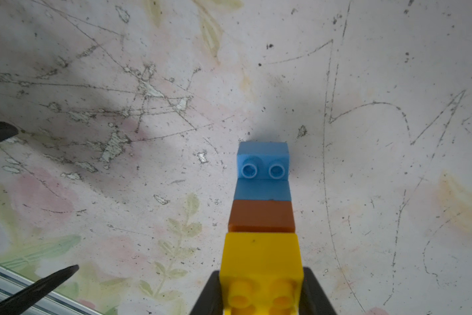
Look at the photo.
<question>The small light blue brick near column 261, row 157: still ahead of the fingertips after they advance 1.2 inches in the direction they face? True or false?</question>
<answer>true</answer>
<question>What planar move lines the claw up with the small light blue brick near column 261, row 157, no forward motion?</question>
<answer>0.0 inches to the right, then 1.1 inches up</answer>
<question>How do I reposition the tool tip sideways and up or down so it's aimed at the yellow brick near column 261, row 265?</question>
<answer>0.0 inches to the right, then 0.5 inches up</answer>
